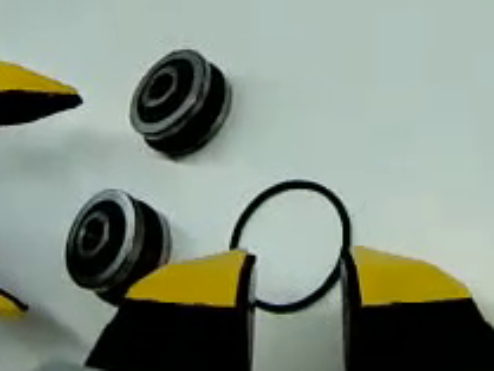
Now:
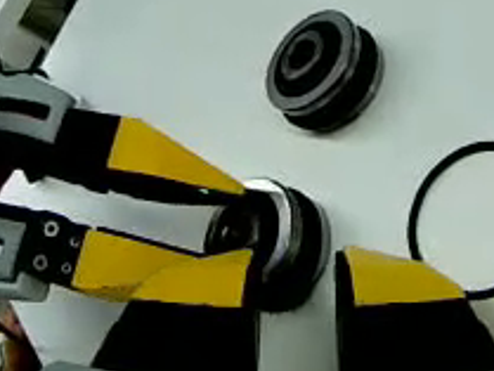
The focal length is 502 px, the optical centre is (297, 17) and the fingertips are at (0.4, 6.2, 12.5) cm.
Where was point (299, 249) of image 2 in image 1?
[141, 254]
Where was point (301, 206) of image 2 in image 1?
[146, 218]
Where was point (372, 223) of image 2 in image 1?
[202, 239]
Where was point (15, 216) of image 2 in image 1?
out of view
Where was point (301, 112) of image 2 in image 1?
[156, 136]
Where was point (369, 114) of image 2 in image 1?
[216, 142]
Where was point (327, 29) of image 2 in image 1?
[183, 66]
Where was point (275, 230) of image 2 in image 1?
[122, 236]
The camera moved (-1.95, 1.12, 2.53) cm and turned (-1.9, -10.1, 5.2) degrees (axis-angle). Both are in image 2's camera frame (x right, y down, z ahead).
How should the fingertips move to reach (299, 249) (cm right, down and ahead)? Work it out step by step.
Same point in image 1: (141, 254)
Lens distortion: too large to triangulate
Depth: about 13.7 cm
Right of the camera: about 0.1 cm
Down from the camera: about 6.9 cm
Offset = (right, down, depth) - fingertips = (0.1, 6.9, 13.7) - (0.4, 6.2, 12.5) = (-0.3, 0.7, 1.2) cm
If I closed now, would that point be between the fingertips? maybe
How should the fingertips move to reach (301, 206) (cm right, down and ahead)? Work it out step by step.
Same point in image 1: (146, 218)
Lens distortion: too large to triangulate
Depth: about 14.7 cm
Right of the camera: about 0.1 cm
Down from the camera: about 5.9 cm
Offset = (right, down, depth) - fingertips = (0.1, 5.9, 14.7) - (0.4, 6.2, 12.5) = (-0.3, -0.3, 2.2) cm
If I closed now, would that point be between the fingertips? no
